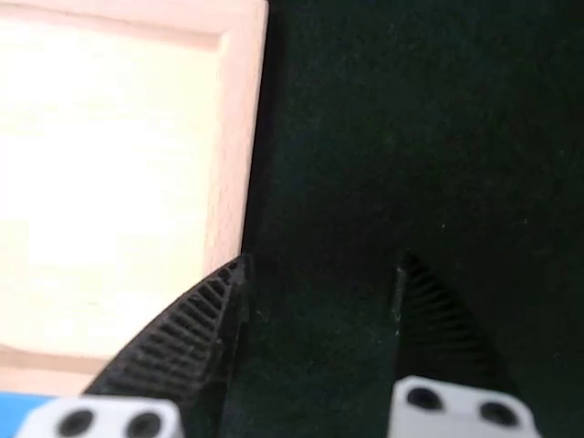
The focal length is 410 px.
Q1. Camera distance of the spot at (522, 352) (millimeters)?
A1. 140

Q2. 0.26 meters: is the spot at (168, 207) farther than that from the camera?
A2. nope

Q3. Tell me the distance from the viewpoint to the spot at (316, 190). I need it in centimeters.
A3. 12.1

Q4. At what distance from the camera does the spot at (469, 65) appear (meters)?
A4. 0.111

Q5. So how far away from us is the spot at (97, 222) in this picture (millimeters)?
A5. 125

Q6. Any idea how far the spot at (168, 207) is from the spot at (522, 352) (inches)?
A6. 4.9

